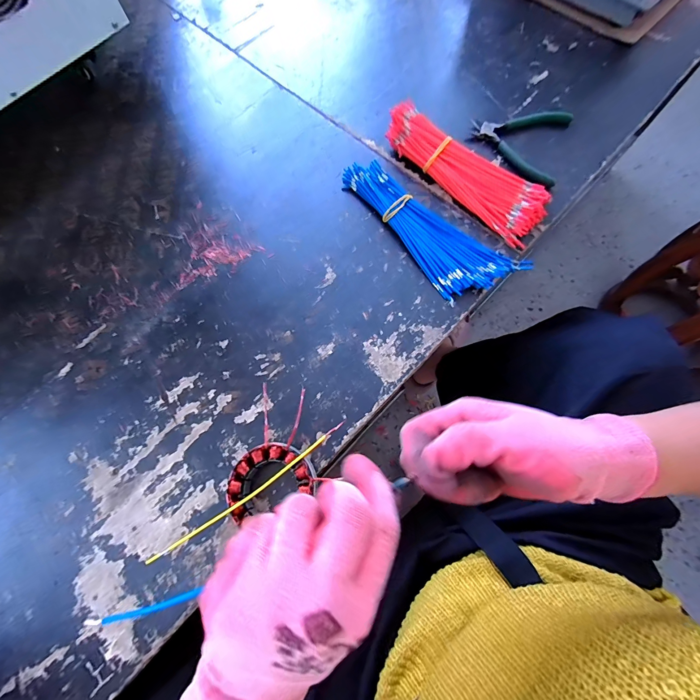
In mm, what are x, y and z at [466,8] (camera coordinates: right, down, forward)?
(206, -603, 590)

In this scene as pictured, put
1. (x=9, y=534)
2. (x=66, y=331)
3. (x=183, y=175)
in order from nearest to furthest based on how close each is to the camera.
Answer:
1. (x=9, y=534)
2. (x=66, y=331)
3. (x=183, y=175)

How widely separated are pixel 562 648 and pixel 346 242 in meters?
0.45

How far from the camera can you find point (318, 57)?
0.56 meters

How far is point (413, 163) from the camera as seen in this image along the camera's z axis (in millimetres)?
480

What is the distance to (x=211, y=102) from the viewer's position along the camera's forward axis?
1.789 feet

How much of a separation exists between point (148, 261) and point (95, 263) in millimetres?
75

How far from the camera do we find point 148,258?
460mm

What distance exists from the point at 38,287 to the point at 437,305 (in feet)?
1.75

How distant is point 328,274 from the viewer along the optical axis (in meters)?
0.44

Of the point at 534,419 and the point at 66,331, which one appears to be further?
the point at 66,331

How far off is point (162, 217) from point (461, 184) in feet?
1.39

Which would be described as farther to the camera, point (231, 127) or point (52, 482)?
point (231, 127)

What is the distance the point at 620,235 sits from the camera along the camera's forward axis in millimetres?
1062

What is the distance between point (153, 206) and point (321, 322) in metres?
0.31

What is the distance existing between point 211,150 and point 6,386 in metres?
0.42

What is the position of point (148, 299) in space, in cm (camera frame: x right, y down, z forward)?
(-26.6, -6.7, 44.0)

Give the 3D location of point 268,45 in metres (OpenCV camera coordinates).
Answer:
(-0.140, -0.524, 0.573)

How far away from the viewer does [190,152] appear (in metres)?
0.52

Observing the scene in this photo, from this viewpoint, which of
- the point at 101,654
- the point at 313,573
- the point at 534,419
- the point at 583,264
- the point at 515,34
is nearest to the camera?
the point at 313,573

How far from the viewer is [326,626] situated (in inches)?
5.40

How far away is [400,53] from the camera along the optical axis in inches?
22.08

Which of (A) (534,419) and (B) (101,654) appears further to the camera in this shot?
(B) (101,654)
